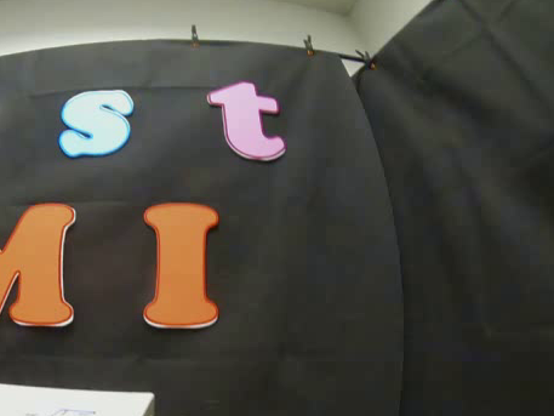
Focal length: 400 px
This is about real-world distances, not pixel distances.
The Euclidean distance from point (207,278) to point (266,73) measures 0.682 m.
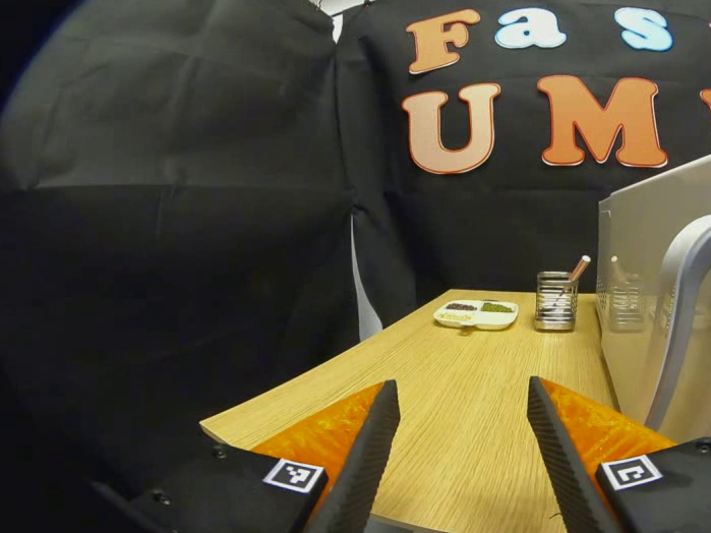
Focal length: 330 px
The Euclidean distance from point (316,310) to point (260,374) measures 0.289 m.
